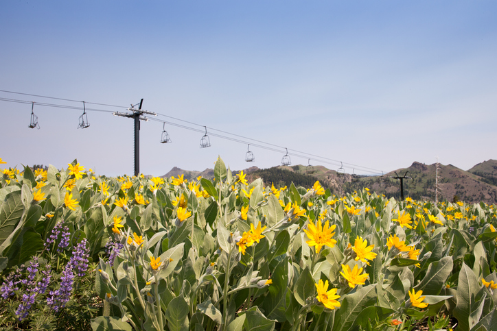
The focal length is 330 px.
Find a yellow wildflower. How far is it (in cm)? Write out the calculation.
Location: (320, 235)
Opposite edges: (303, 229), (336, 241)
Apparent span = sqrt((336 - 303)^2 + (241 - 229)^2) = 35 px
Real span: about 7.7 cm
Distance = focal length * real span / apparent span = 330 * 7.7 / 35 = 72.6 cm
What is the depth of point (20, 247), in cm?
102.6
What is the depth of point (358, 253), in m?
0.701
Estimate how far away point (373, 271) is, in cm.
87.3
